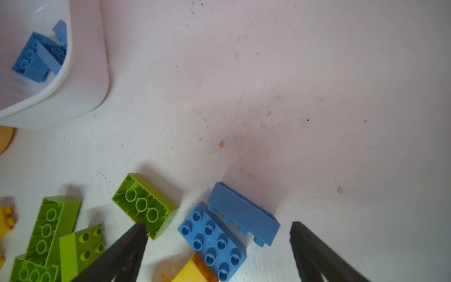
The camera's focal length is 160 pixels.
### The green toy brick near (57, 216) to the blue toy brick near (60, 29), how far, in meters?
0.229

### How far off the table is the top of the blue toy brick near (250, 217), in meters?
0.030

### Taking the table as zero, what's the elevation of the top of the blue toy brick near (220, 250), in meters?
0.024

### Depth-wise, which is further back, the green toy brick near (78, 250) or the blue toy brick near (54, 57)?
blue toy brick

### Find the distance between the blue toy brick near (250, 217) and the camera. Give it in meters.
0.138

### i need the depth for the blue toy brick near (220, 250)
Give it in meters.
0.143

